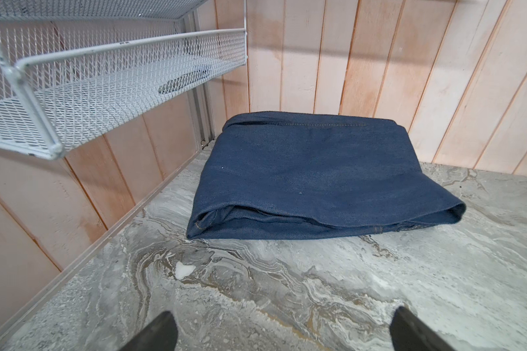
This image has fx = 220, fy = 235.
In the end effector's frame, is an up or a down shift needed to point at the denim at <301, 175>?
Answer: down
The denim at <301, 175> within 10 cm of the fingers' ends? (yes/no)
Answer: no
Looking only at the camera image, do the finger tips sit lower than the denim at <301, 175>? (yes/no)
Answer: yes
